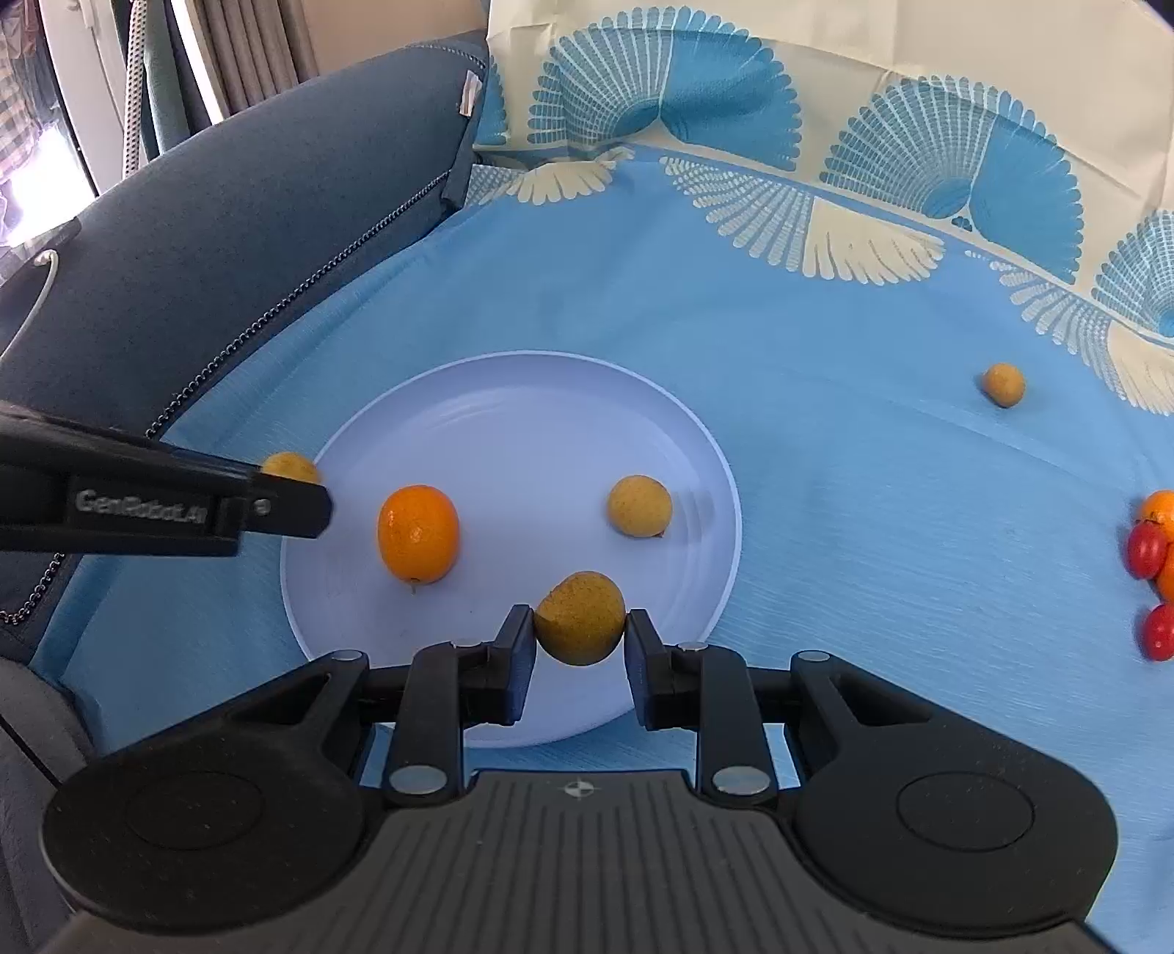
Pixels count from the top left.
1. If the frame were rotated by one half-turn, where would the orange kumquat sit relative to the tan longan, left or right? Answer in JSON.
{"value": "right"}
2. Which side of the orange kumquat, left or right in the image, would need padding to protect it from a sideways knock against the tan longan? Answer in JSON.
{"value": "right"}
